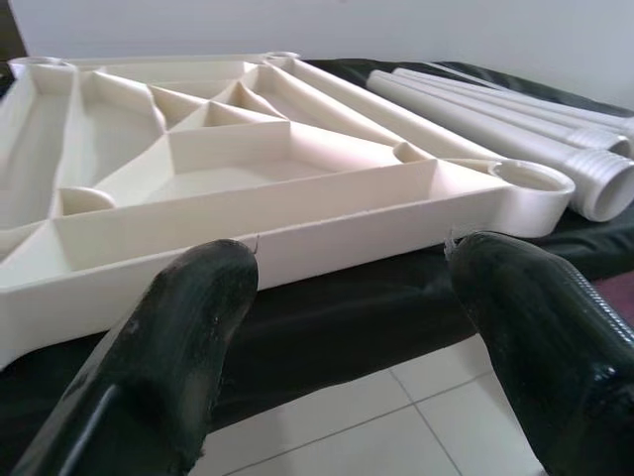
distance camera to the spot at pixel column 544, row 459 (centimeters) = 7
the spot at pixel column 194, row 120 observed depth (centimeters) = 35
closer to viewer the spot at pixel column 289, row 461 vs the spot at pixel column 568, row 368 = spot at pixel column 568, row 368
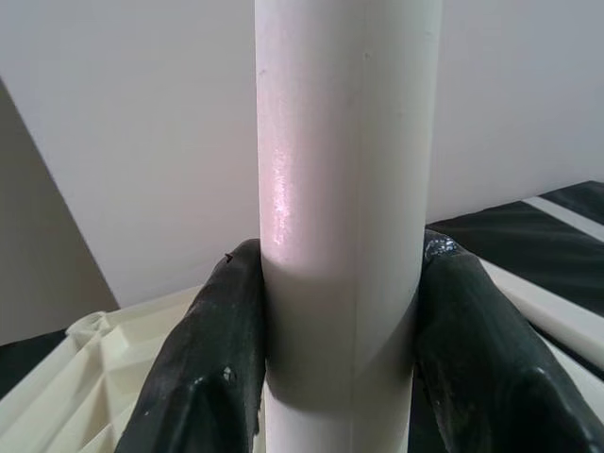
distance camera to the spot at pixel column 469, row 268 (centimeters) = 7
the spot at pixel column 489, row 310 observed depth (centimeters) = 6
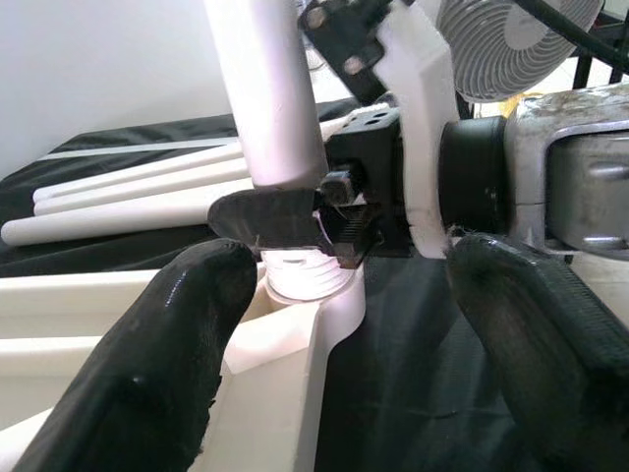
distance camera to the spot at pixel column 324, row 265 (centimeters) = 19
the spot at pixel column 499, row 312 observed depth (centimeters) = 8
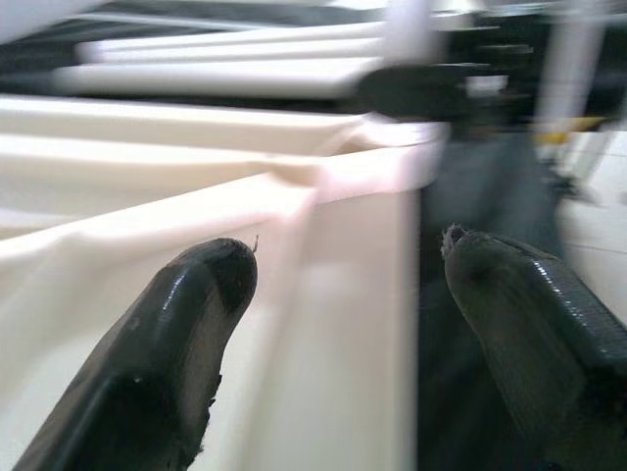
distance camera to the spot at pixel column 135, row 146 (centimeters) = 27
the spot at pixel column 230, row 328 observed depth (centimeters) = 9
